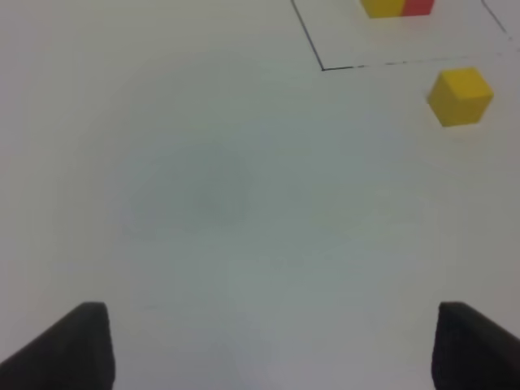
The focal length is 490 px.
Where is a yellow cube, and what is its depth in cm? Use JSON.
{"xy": [460, 97], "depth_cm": 46.8}
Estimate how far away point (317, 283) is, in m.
0.395
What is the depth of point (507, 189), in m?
0.453
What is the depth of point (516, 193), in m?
0.450
